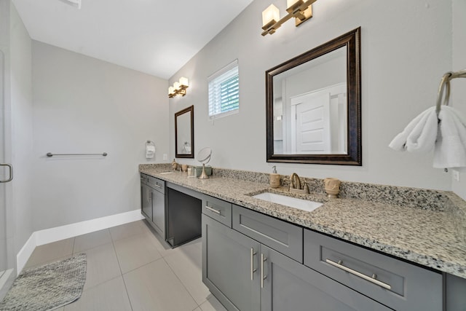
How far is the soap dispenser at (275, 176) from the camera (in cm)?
139.3
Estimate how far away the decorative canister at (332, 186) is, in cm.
109.5
